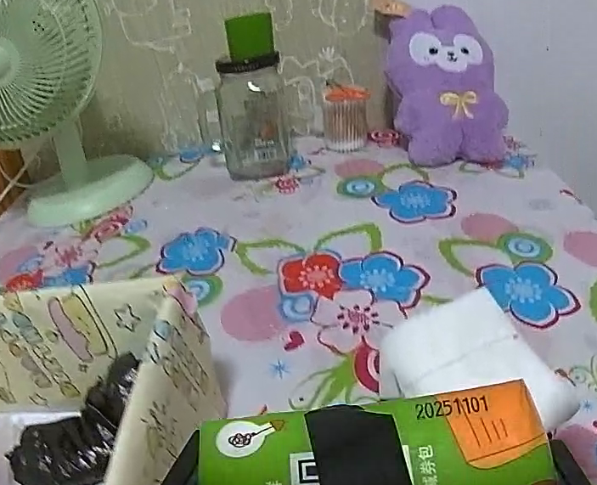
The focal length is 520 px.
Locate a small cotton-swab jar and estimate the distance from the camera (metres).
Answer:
[346, 120], 0.634 metres

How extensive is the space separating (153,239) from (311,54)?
0.334 meters

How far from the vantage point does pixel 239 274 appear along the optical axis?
1.419ft

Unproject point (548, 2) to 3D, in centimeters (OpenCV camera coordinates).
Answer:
(33.4, -35.0, 62.3)

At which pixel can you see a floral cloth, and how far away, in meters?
[370,239], 0.458 meters

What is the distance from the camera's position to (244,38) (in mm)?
535

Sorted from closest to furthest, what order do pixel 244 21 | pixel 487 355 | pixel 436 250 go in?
pixel 487 355, pixel 436 250, pixel 244 21

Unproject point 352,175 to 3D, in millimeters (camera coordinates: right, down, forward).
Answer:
(59, -76, 585)

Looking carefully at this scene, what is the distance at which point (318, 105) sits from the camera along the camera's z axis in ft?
2.319

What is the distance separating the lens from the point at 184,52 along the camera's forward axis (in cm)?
66.5

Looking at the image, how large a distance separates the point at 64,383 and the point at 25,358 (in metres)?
0.028

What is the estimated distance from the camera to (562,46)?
2.140ft

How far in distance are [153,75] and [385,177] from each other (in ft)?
1.171

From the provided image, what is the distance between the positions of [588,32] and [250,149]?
0.517m

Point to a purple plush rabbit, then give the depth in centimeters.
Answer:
(447, 86), 56.7 centimeters

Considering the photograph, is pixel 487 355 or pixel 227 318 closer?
pixel 487 355

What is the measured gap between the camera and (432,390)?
239 millimetres

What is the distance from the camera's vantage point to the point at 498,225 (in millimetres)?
457

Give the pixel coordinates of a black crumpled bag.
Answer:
[73, 442]

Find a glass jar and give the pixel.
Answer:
(251, 111)

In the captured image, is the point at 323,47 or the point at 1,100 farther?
the point at 323,47

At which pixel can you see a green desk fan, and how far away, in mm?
(22, 77), 450 mm

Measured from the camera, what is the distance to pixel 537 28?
2.104 ft
